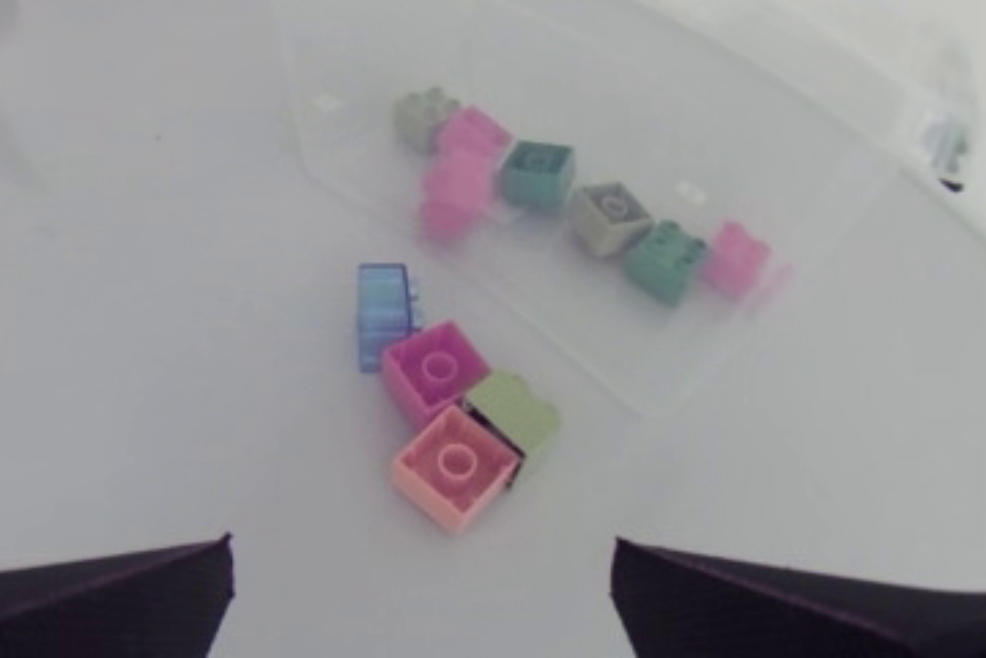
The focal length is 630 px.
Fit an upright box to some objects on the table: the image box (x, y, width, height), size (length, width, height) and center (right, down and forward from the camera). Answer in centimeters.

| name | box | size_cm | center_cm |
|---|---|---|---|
| blue toy block | [356, 263, 66, 110] | [3.2, 2.2, 3.1] | [-4.2, -0.2, 24.7] |

